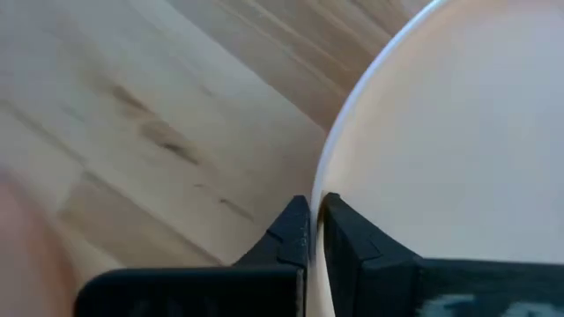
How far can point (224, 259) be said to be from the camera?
0.490ft

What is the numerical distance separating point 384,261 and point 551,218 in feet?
0.351

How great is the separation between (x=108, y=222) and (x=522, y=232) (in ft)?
0.655

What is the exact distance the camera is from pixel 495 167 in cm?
11.5

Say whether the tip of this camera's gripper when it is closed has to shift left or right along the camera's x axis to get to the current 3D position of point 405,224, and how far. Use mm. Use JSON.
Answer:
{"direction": "right", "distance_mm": 40}

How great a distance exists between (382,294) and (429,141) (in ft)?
0.259

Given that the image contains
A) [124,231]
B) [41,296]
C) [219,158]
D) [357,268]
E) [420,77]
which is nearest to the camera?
[357,268]

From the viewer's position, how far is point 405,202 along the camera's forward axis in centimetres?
12.0

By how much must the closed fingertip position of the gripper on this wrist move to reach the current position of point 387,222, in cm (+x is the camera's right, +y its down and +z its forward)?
(3.2, 0.8, 1.2)

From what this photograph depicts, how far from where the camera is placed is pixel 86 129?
0.457ft

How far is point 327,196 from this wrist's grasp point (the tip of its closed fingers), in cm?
0.8

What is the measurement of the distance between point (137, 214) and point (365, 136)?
12.1 centimetres

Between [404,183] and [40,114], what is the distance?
17.6 cm

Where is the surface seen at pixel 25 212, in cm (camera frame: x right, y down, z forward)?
(-14.8, 3.0, 16.0)

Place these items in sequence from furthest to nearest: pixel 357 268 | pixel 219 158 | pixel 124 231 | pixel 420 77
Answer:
pixel 124 231 → pixel 219 158 → pixel 420 77 → pixel 357 268

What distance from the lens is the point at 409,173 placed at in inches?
4.58

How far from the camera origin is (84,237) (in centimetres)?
15.9

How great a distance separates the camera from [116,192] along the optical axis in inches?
5.79

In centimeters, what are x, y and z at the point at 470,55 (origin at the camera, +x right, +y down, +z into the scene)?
(6.6, -3.8, 10.2)

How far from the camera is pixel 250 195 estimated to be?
13.7 cm

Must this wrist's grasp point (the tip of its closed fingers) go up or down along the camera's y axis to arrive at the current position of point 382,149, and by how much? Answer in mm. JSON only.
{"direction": "up", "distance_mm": 22}

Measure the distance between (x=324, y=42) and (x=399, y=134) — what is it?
0.153ft

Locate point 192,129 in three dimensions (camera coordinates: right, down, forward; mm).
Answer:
(-44, -14, 132)

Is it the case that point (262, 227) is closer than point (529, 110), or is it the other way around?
point (529, 110)

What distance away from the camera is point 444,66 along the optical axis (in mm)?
104

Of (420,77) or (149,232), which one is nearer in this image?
(420,77)

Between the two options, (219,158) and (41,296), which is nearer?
(219,158)
